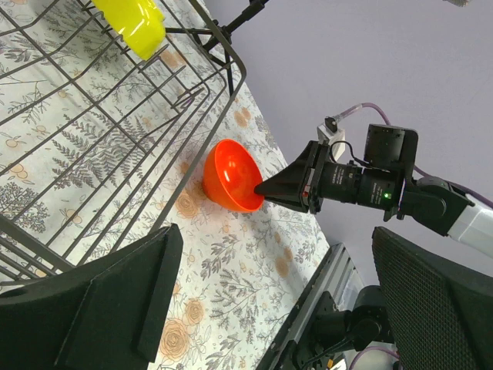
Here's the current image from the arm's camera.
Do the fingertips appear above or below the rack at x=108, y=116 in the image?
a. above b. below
b

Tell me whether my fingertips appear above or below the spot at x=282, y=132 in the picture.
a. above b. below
b

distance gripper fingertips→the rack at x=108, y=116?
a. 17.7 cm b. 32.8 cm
b

